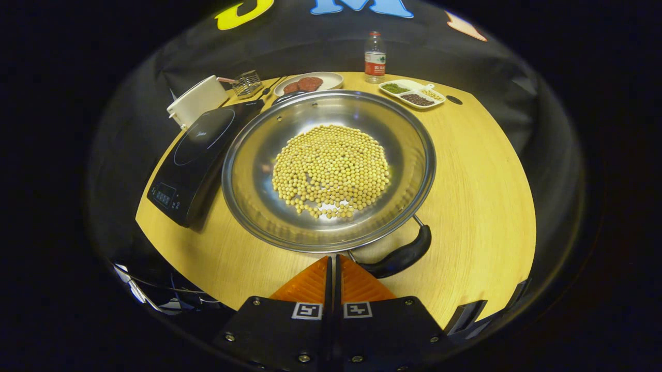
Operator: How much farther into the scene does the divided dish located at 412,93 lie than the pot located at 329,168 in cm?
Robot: 10.7
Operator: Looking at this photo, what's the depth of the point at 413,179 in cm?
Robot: 17.7
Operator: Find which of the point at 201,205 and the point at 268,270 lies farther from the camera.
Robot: point at 201,205
